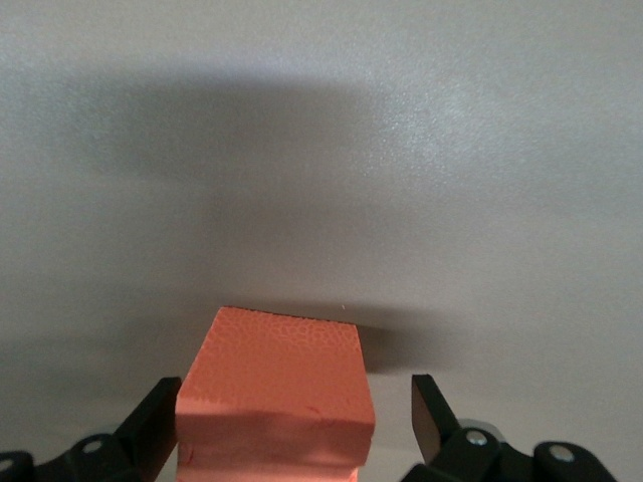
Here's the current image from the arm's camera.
3D dist the block at x=276, y=397 to the point at x=494, y=265: 10.2 centimeters
3D dist the point at x=545, y=94 to the point at x=73, y=351: 21.7 centimeters
3D dist the point at x=145, y=451 to the point at x=362, y=298: 9.3 centimeters
3D dist the point at x=284, y=372 to the point at x=80, y=408: 11.0 centimeters
the block at x=276, y=397 distance from lens: 12.3 centimeters
the point at x=362, y=298 range from camera: 16.4 centimeters
range to the point at x=80, y=408: 17.5 centimeters
